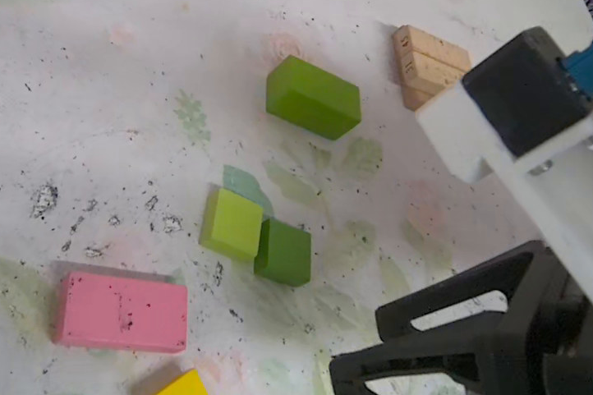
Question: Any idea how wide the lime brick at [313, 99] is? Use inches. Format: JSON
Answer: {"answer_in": 1.5}

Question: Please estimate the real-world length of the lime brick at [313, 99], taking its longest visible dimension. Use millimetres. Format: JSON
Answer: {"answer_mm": 68}

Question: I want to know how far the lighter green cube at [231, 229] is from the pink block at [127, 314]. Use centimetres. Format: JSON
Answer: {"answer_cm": 7.4}

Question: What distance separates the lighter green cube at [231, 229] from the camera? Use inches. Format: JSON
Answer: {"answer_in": 12.1}

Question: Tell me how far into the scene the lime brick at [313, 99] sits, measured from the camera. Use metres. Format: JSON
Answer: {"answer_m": 0.367}

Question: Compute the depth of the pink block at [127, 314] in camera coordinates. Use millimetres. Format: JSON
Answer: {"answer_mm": 258}

